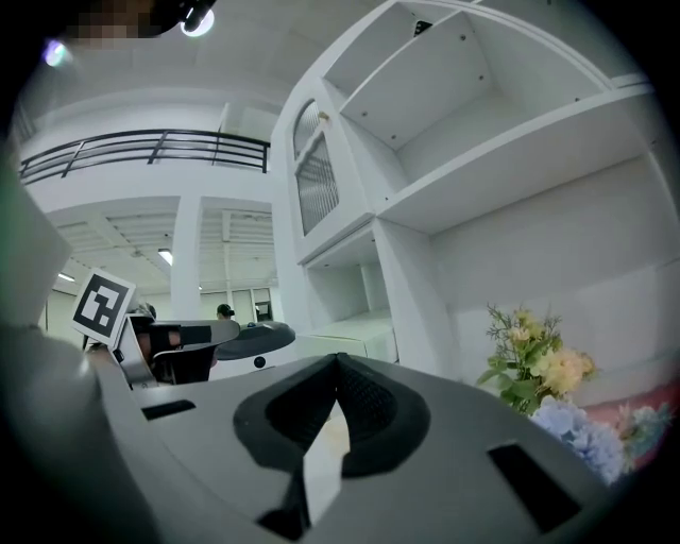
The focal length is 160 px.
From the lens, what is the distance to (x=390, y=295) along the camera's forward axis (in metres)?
0.238

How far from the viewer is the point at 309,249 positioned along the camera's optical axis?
1.302 feet

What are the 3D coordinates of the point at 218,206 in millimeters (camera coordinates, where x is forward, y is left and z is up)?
(1416, 1307, 721)

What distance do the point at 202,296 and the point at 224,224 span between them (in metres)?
3.356

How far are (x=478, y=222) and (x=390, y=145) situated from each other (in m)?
0.349

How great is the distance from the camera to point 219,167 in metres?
1.319

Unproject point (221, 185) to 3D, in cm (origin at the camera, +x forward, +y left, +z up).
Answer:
(132.2, 122.7, 91.6)

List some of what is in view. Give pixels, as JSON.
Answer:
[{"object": "bouquet", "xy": [536, 366]}]

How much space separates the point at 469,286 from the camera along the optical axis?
0.330m

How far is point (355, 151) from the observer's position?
0.898 ft

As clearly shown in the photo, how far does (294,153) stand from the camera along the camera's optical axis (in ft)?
1.590

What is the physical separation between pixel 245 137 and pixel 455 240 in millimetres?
2941

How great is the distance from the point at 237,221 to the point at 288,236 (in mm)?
1450

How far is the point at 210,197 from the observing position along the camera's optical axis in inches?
49.28

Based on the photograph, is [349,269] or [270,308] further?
[270,308]

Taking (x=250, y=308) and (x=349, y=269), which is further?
(x=250, y=308)

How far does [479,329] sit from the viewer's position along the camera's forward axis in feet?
1.009

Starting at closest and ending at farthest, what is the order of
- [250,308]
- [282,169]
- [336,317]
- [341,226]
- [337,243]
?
1. [341,226]
2. [337,243]
3. [336,317]
4. [282,169]
5. [250,308]
